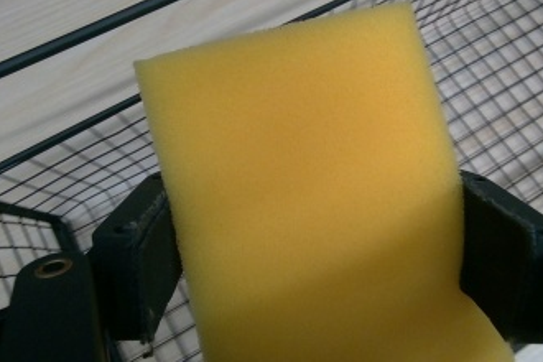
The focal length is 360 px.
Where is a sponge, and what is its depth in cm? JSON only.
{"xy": [303, 148], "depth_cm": 7.8}
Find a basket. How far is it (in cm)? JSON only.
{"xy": [524, 28], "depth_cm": 24.4}
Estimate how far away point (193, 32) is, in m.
0.244
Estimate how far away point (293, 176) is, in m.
0.078
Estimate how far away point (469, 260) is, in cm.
8.3
